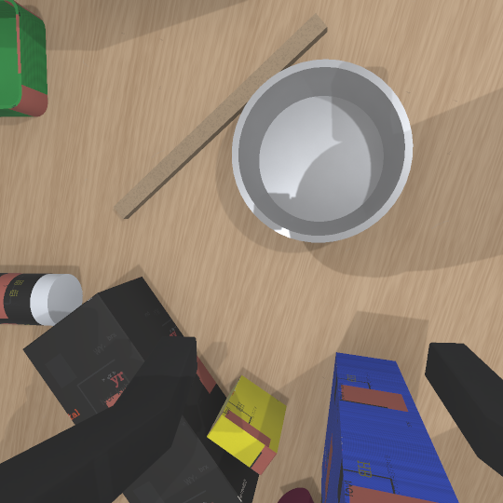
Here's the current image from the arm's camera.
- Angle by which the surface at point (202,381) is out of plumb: 0 deg
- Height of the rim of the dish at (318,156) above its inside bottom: 1.4 in
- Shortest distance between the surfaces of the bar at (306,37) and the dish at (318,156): 0.5 in
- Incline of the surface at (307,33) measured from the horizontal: 0 deg
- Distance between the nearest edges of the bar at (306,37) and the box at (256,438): 6.3 in
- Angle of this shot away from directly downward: 13 deg
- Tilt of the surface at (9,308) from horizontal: 8 deg
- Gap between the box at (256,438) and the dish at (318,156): 4.9 in
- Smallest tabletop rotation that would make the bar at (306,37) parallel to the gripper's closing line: 41 deg
